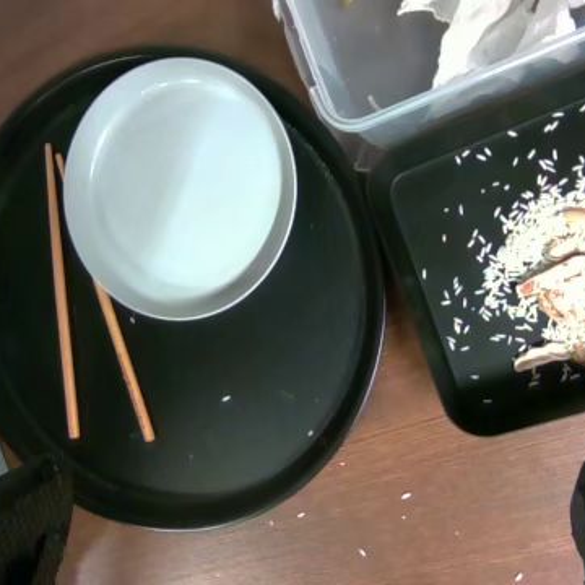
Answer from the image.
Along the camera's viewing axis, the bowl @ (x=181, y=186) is 16 in out.
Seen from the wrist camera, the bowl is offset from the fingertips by 4 in left.
